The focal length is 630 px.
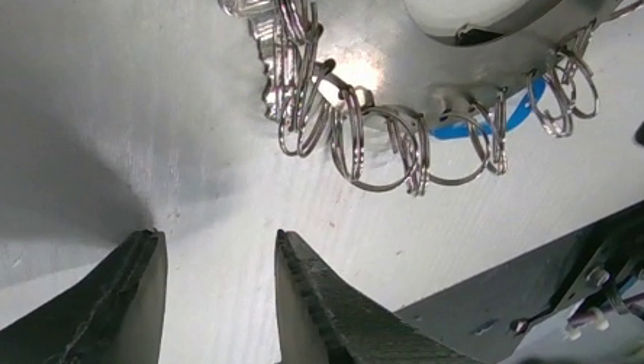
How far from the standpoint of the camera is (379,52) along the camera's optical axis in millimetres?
159

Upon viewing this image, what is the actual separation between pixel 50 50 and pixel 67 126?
0.018 m

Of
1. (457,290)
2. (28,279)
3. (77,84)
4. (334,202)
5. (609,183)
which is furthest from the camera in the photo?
(609,183)

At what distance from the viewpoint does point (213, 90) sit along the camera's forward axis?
0.450 feet

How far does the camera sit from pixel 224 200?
16.3 centimetres

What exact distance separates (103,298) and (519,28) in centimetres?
14.3

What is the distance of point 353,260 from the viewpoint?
22.8cm

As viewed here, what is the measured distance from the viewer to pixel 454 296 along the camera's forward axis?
0.316 metres

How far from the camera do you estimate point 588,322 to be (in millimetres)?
526

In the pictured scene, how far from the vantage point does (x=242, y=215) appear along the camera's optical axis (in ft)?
0.561

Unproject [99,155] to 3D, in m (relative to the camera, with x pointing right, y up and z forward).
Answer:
(-0.047, 0.006, 0.128)

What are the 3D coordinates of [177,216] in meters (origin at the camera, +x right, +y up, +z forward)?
(-0.036, -0.009, 0.155)

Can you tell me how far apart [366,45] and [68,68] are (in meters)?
0.072

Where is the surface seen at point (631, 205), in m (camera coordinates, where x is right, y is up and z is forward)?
(0.173, -0.013, 0.391)

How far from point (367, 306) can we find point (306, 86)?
63 millimetres

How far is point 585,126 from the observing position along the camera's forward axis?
0.923 feet

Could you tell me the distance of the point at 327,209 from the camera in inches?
7.70

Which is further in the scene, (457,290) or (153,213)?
(457,290)

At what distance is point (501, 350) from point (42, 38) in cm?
38.4

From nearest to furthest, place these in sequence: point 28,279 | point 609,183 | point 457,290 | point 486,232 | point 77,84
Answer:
point 77,84 → point 28,279 → point 486,232 → point 457,290 → point 609,183

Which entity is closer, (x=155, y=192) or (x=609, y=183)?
(x=155, y=192)

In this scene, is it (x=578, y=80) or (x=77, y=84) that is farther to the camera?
(x=578, y=80)

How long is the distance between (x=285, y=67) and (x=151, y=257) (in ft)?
0.169
